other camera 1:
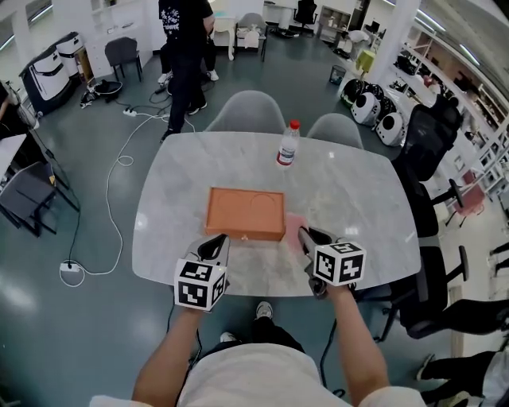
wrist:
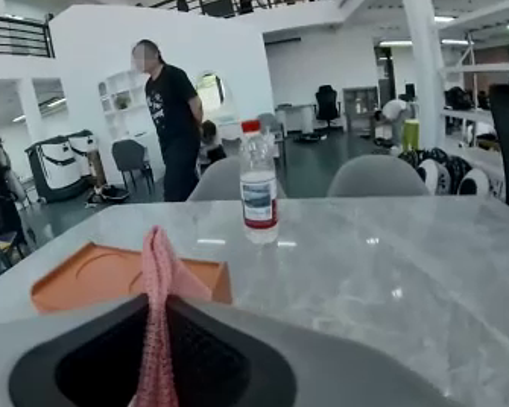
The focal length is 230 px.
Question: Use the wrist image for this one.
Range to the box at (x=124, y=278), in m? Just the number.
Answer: 0.26

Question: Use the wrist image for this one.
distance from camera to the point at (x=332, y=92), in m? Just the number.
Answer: 5.13

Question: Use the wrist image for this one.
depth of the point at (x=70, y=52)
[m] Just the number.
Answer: 2.73

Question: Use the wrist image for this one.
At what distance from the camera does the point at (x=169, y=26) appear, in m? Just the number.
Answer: 2.73

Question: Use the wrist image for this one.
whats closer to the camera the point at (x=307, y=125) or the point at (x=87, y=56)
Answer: point at (x=87, y=56)

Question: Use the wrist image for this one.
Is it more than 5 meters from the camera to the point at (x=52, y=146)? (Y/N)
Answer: N

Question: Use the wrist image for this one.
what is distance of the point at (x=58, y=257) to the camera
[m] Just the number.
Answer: 0.40

